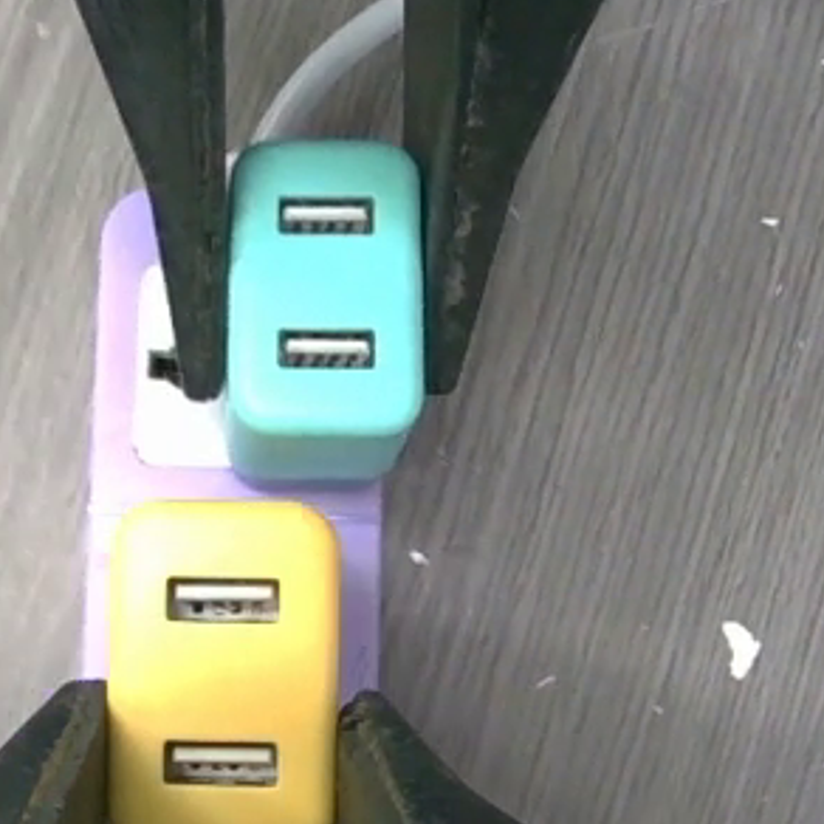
A scan reads the image's pixels row by row starting from the bottom. Which does it reach first, the teal USB plug at (328,193) or the yellow plug at (227,565)? the yellow plug
If someone accidentally deleted half the image and the yellow plug at (227,565) survived, which half went, left or right? right
If the robot must leave behind whichever item appears nearer the top of the photo, which of the yellow plug at (227,565) or the teal USB plug at (328,193) does it take? the yellow plug
